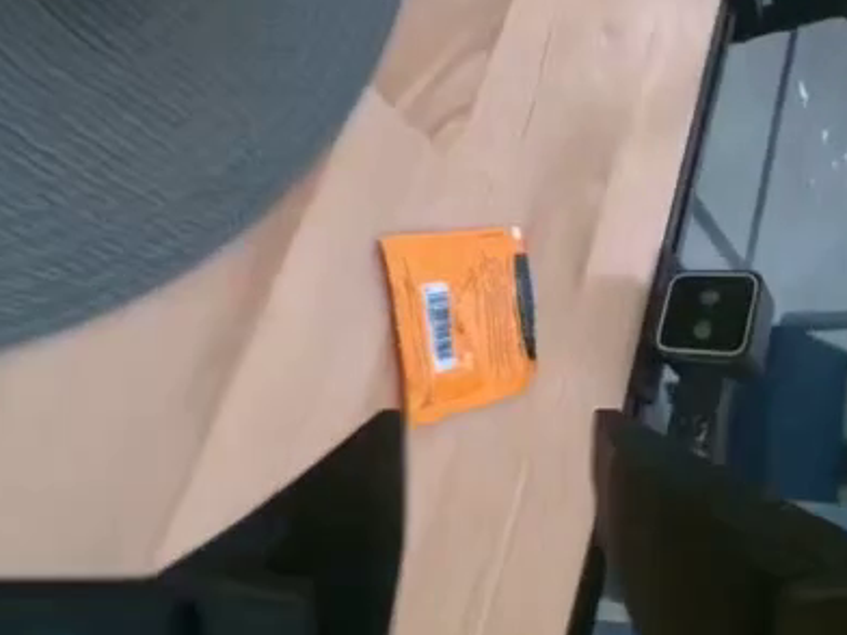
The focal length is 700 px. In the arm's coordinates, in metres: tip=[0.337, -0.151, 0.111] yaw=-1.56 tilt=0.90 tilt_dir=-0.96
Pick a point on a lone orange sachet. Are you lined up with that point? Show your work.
Lone orange sachet: at (463, 327)
Going straight down, the gripper lands at: (182, 428)
Error right in the image ≈ 0.103 m
Error up in the image ≈ 0.034 m
Image right, in the arm's axes = (cos(yaw), sin(yaw)) = (cos(-1.56), sin(-1.56)) = (0.011, -1.000)
Image up, in the arm's axes = (-sin(yaw), cos(yaw)) = (1.000, 0.011)
Move = error right × image right + error up × image up = 0.103 × (0.011, -1.000) + 0.034 × (1.000, 0.011) = (0.035, -0.103) m
Goal = tip + move = (0.337, -0.151) + (0.035, -0.103) = (0.372, -0.254) m
Length of the move = √(0.035² + (-0.103)²) = 0.109 m
Lined up (within 0.02 m)? 0.109 ≥ 0.02, so no
